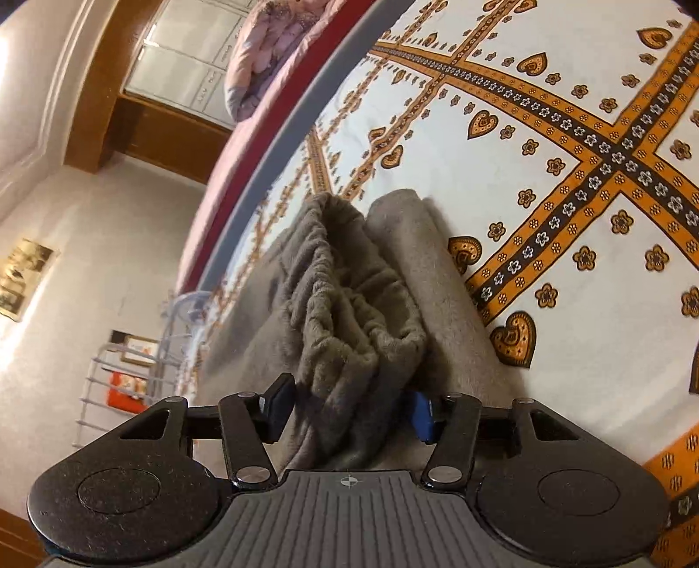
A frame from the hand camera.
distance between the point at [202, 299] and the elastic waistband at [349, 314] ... 0.840 m
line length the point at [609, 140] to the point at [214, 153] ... 4.441 m
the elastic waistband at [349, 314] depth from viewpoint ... 0.137 m
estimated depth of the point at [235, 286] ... 0.616 m
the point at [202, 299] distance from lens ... 0.864 m
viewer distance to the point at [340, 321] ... 0.135 m
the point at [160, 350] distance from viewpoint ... 1.004 m
